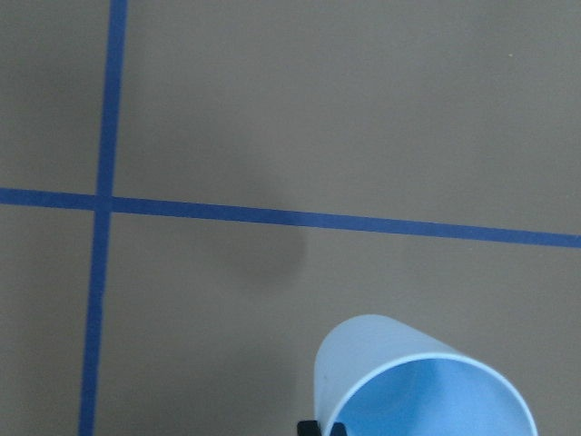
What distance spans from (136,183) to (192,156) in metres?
0.039

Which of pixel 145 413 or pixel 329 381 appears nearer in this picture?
pixel 329 381

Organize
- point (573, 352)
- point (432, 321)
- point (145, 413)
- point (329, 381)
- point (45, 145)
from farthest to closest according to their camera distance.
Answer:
point (573, 352) → point (432, 321) → point (145, 413) → point (45, 145) → point (329, 381)

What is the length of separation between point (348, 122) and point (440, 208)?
0.092m

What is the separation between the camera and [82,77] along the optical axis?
0.843 feet

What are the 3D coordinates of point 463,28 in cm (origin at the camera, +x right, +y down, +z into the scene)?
(12.0, -13.3, 29.2)

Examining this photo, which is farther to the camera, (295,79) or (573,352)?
(573,352)

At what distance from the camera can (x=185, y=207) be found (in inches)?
10.88

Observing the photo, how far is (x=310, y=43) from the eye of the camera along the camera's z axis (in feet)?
0.908

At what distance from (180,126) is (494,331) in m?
0.276

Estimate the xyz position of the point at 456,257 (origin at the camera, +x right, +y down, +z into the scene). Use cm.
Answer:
(12.3, 2.8, 31.2)

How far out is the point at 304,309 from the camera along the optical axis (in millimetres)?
298

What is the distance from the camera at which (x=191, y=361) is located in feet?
0.950

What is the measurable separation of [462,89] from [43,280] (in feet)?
1.014

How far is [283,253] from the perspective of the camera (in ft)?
0.954

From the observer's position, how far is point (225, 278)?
11.27 inches

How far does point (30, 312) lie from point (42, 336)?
0.056 ft

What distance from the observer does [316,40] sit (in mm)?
277

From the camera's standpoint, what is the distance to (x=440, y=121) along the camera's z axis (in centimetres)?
29.7

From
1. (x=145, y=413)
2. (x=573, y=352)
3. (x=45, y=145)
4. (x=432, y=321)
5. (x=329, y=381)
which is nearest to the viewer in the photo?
(x=329, y=381)

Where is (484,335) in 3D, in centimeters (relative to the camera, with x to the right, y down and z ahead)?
(14.9, 8.9, 32.4)

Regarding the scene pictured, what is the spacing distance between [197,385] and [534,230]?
10.75 inches

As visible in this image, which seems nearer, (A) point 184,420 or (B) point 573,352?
(A) point 184,420
